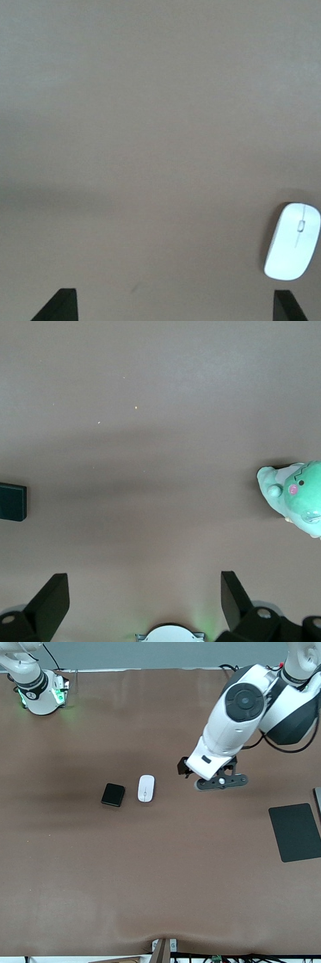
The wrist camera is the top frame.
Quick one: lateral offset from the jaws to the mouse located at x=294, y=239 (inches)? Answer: right by 5.5 in
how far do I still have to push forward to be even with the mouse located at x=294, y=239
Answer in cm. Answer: 27.0 cm
